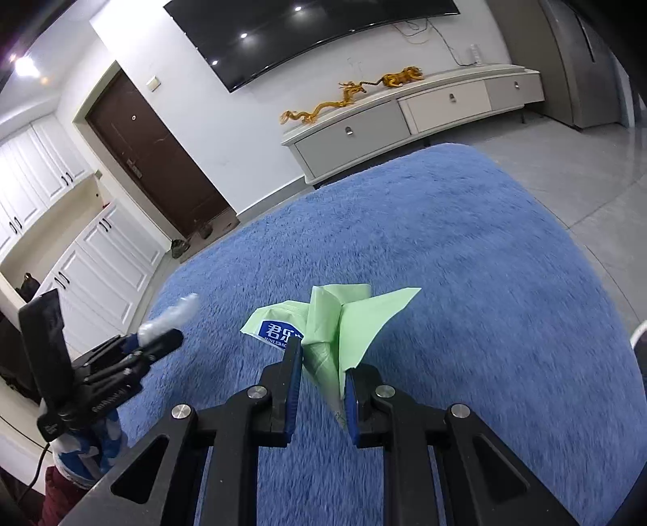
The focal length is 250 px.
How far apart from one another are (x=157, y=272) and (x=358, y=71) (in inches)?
90.70

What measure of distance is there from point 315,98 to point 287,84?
0.188m

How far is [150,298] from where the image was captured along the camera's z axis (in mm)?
1847

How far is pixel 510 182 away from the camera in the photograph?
0.558 feet

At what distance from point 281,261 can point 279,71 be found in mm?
1385

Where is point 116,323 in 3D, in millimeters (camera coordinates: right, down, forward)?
(-1571, 328, 1421)

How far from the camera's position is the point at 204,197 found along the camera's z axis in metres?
2.085

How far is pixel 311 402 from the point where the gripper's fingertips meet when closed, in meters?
0.046

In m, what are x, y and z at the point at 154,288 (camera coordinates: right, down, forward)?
(-1.513, 0.066, 1.917)

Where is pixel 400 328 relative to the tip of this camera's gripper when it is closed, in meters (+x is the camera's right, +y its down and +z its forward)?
(0.050, -0.007, 0.021)

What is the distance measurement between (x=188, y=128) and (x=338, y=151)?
963mm

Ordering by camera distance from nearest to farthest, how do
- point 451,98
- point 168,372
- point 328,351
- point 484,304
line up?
1. point 328,351
2. point 484,304
3. point 168,372
4. point 451,98

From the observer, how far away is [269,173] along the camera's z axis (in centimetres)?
147.7

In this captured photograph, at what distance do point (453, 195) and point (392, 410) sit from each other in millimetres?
204

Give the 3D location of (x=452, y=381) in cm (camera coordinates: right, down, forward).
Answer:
(7.2, 5.4, 11.3)

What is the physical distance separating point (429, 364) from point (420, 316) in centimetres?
3.3

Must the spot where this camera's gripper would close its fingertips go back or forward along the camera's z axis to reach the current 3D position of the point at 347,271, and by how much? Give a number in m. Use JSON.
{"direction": "forward", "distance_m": 0.077}

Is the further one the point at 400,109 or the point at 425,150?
the point at 400,109

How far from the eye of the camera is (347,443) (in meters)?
0.119

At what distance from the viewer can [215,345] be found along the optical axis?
232mm

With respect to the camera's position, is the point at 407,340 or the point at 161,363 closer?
the point at 407,340

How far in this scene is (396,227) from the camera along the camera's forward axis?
209 millimetres

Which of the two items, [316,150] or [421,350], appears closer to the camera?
[421,350]

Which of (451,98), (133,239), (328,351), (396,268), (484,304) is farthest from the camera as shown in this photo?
(133,239)

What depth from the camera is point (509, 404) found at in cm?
8.7

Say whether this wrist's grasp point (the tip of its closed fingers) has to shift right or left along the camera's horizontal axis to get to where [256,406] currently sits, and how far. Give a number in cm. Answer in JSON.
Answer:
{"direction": "left", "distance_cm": 2.1}

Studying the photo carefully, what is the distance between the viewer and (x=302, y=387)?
15.7 cm
